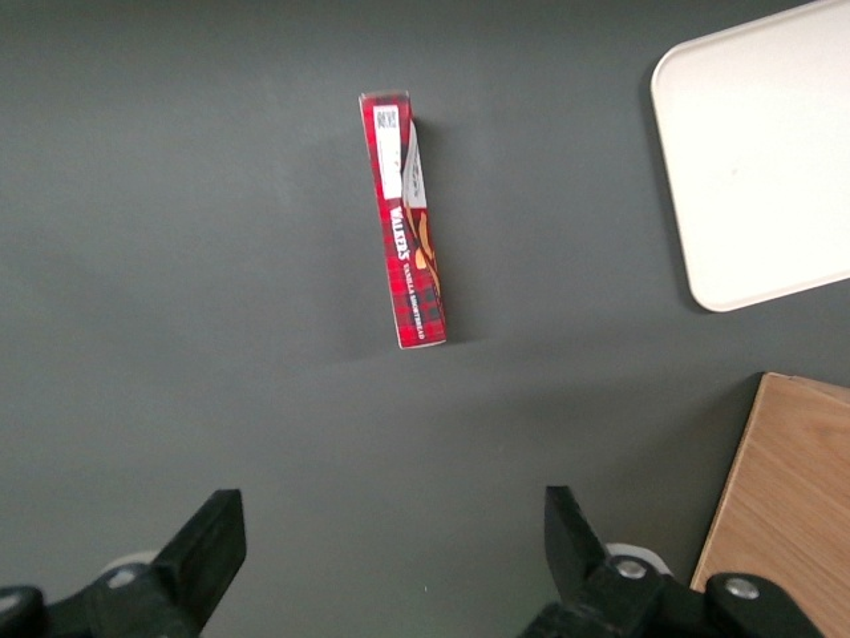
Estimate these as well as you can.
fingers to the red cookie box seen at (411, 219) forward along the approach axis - 11.5 in
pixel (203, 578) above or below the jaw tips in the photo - below
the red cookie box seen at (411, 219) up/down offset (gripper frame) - up 3.7 in
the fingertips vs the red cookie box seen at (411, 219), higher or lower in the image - lower
